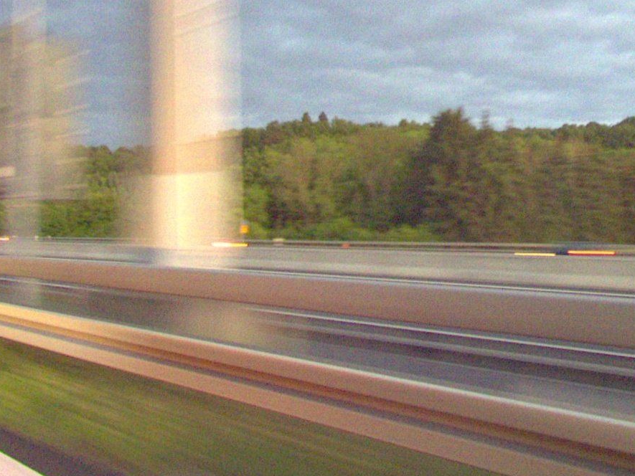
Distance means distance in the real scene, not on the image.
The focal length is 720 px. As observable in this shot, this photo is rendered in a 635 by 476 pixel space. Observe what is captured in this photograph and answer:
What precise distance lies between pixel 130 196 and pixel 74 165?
430 centimetres

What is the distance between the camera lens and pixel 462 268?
22.7 metres

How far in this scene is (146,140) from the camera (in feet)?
26.9

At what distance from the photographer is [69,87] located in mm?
11900

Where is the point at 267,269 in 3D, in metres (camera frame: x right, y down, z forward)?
(-1.99, 1.27, 30.35)

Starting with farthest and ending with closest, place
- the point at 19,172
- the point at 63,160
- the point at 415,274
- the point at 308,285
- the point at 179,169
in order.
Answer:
the point at 415,274, the point at 63,160, the point at 19,172, the point at 308,285, the point at 179,169

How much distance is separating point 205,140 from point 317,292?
2123 millimetres

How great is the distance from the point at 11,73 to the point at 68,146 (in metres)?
1.30

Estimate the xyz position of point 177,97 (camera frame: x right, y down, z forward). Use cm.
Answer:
(-142, -143, 767)

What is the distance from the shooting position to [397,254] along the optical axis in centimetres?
2834

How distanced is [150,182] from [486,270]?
1566 cm

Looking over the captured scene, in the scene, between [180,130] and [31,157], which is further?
[31,157]

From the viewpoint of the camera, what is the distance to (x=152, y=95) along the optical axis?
8.02 m

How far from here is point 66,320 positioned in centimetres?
1304

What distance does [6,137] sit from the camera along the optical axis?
11.3 meters

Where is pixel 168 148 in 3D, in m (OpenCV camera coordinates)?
(-1.54, -0.92, 7.82)

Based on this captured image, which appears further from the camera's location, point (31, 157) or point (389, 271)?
point (389, 271)

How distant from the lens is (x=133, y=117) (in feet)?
26.7

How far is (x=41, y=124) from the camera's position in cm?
1167

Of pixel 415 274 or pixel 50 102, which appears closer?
pixel 50 102

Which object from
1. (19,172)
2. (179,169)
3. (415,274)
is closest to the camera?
(179,169)

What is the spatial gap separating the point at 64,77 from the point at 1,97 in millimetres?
1018

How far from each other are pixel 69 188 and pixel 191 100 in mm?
4896
